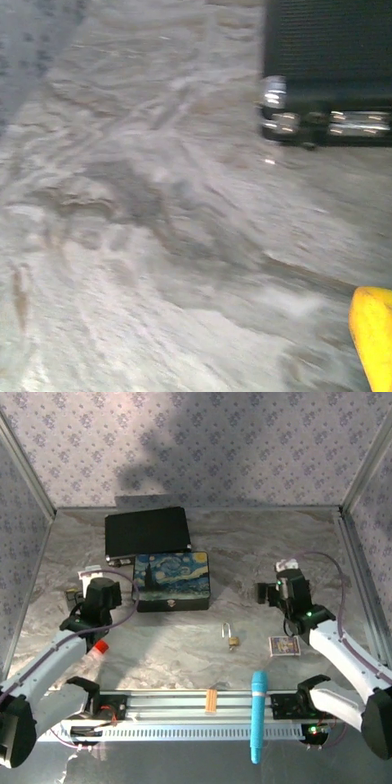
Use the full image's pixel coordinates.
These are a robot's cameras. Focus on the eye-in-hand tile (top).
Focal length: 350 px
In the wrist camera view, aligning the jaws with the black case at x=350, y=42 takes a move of 4.7 inches right and 2.1 inches up.
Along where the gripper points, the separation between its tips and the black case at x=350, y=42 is 7.2 inches.
